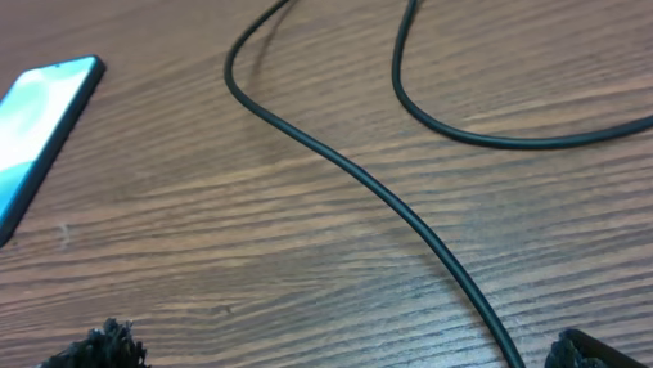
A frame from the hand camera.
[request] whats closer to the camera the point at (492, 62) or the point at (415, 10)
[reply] It looks like the point at (492, 62) is nearer.
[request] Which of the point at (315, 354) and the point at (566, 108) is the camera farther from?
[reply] It's the point at (566, 108).
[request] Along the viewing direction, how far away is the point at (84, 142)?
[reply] 28 cm or so.
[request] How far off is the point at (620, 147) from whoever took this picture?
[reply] The point at (620, 147) sits about 16 cm away.
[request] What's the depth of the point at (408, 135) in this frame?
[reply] Close to 20 cm.
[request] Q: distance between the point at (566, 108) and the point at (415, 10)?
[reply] Somewhere around 12 cm.
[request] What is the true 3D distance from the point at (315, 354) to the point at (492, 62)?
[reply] The distance is about 17 cm.
